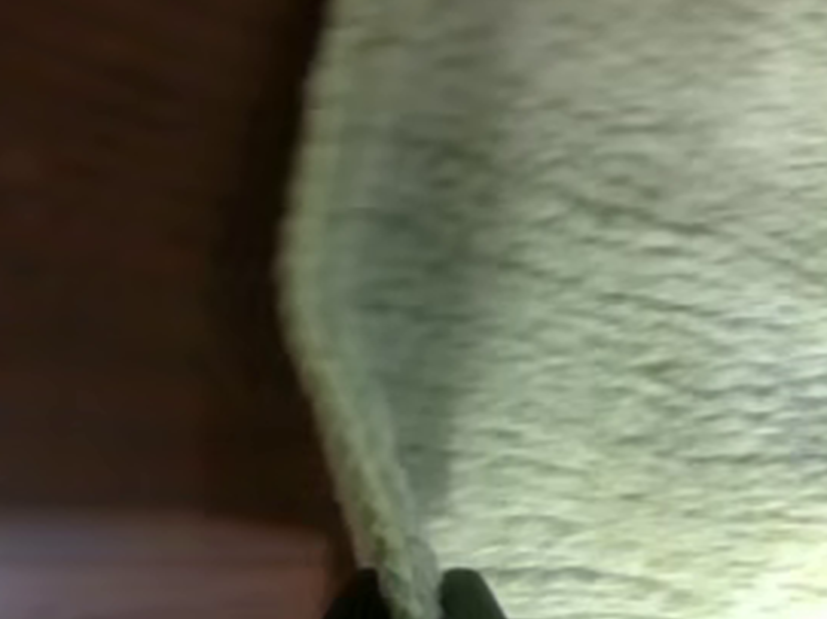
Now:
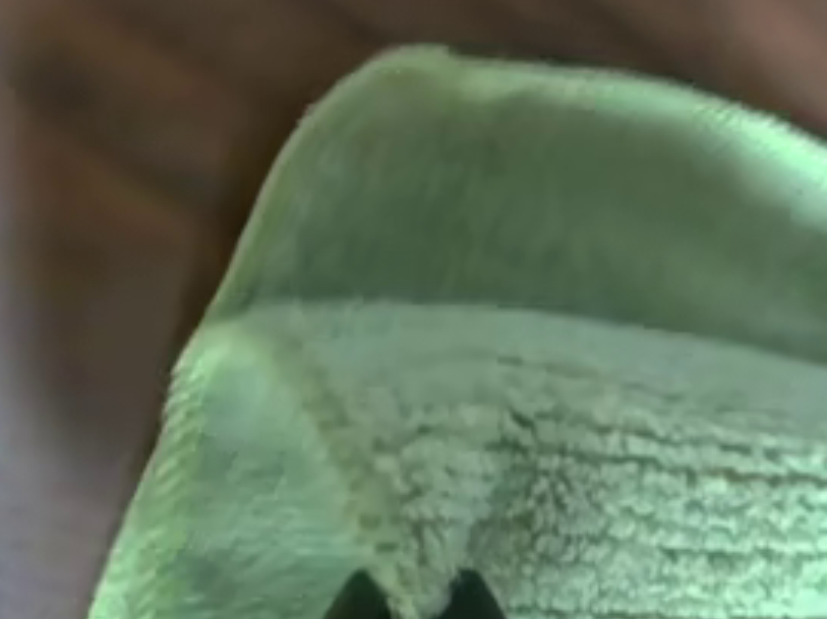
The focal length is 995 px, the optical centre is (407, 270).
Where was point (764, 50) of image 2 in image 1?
out of view
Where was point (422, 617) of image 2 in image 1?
on the gripper
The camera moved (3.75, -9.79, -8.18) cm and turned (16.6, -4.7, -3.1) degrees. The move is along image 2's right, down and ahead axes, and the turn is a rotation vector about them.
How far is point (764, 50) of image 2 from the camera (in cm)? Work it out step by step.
Match in image 1: out of view, so can't triangulate
Depth ~ 16.8 cm
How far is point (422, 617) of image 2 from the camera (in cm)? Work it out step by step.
Match in image 1: it moves with the camera, so can't triangulate
Depth ~ 8.2 cm
